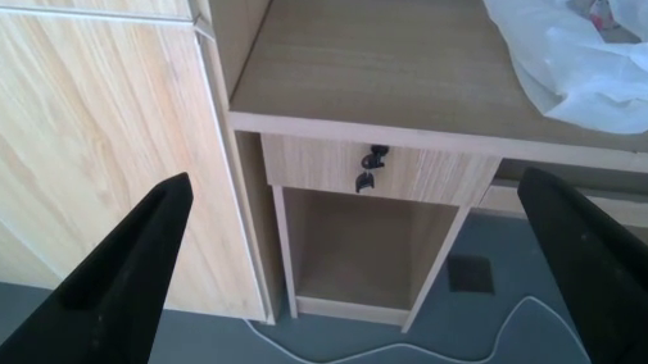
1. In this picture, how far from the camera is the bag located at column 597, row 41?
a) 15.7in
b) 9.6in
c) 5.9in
a
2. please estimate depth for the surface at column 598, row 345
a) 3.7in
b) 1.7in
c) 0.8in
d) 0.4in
a
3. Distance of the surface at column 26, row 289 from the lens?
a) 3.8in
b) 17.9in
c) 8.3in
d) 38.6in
d
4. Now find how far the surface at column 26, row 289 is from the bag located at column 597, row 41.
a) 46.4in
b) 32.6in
a
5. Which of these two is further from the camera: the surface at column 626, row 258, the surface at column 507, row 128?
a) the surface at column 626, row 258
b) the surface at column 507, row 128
b
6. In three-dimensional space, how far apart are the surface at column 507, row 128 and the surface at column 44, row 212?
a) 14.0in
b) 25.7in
b
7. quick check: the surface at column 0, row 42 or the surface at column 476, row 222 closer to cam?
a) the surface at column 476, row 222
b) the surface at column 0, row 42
b
